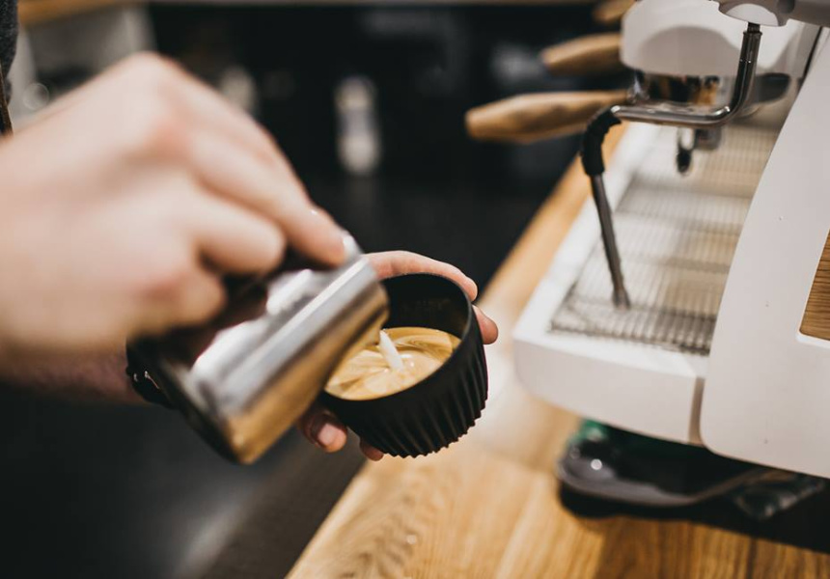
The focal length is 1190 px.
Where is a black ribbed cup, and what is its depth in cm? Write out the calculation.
Pixel: (434, 393)
Edge pixels: (400, 454), (454, 283)
Apparent size = √((454 − 400)² + (454 − 283)²) = 179 px
Physical size ≈ 10.7 cm
Depth = focal length × physical size ÷ apparent size = 1190 × 10.7 ÷ 179 = 71.1 cm
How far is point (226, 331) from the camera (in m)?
0.597
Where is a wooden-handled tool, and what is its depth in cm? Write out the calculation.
Pixel: (539, 116)
Edge pixels: (467, 127), (623, 100)
Apparent size = √((623 − 467)² + (127 − 100)²) = 158 px
Physical size ≈ 13.0 cm
Depth = focal length × physical size ÷ apparent size = 1190 × 13.0 ÷ 158 = 97.9 cm
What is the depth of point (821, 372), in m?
0.780
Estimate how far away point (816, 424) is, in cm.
79.5
